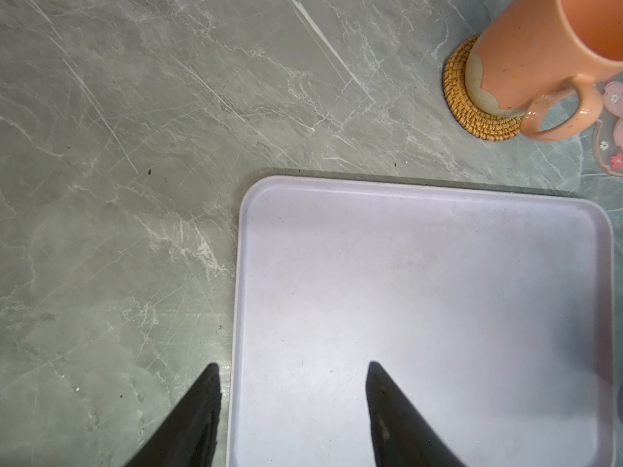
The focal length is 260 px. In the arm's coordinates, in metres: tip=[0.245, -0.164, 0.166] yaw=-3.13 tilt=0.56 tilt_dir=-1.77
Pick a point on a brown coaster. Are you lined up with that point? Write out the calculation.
Brown coaster: at (488, 127)
Where the gripper would land: (274, 300)
Gap right in the image: about 0.220 m
Gap up in the image: about 0.162 m
Image right, in the arm's axes = (cos(yaw), sin(yaw)) = (cos(-3.13), sin(-3.13)) = (-1.000, -0.012)
Image up, in the arm's axes = (-sin(yaw), cos(yaw)) = (0.012, -1.000)
Move = gap right * image right + gap up * image up = 0.220 * (-1.000, -0.012) + 0.162 * (0.012, -1.000) = (-0.218, -0.165) m
Goal = tip + move = (0.245, -0.164) + (-0.218, -0.165) = (0.027, -0.329) m
Length of the move = sqrt((-0.218)^2 + (-0.165)^2) = 0.273 m
Lined up (within 0.02 m)? 0.273 >= 0.02, so no
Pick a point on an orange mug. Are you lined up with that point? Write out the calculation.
Orange mug: at (553, 46)
Where the gripper would land: (274, 300)
Gap right in the image: about 0.192 m
Gap up in the image: about 0.179 m
Image right, in the arm's axes = (cos(yaw), sin(yaw)) = (cos(-3.13), sin(-3.13)) = (-1.000, -0.012)
Image up, in the arm's axes = (-sin(yaw), cos(yaw)) = (0.012, -1.000)
Move = gap right * image right + gap up * image up = 0.192 * (-1.000, -0.012) + 0.179 * (0.012, -1.000) = (-0.190, -0.181) m
Goal = tip + move = (0.245, -0.164) + (-0.190, -0.181) = (0.055, -0.345) m
Length of the move = sqrt((-0.190)^2 + (-0.181)^2) = 0.262 m
Lined up (within 0.02 m)? 0.262 >= 0.02, so no
